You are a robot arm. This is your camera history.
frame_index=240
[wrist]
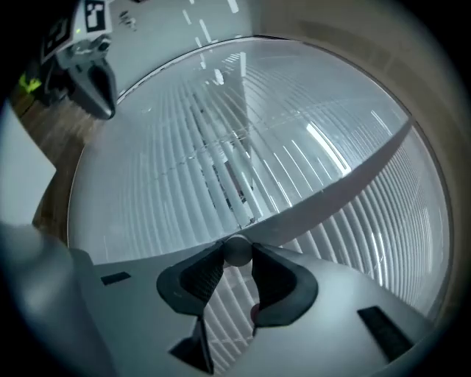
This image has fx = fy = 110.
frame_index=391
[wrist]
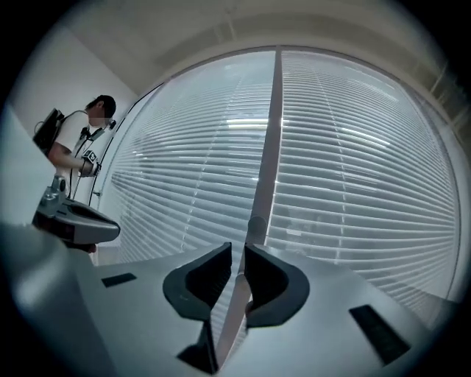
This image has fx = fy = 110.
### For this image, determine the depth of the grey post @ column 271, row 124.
24.6cm from the camera.

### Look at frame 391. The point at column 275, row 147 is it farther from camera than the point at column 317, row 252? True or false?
true

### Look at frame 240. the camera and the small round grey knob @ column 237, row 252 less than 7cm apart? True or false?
false

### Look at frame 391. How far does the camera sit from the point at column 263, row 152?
It's roughly 23.1cm from the lens.

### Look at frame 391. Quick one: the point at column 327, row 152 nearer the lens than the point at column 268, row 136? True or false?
true

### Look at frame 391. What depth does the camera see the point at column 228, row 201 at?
I'd say 22.3cm.

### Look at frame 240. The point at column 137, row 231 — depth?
15.9cm, roughly.

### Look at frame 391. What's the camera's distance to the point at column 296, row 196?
I'd estimate 18.1cm.

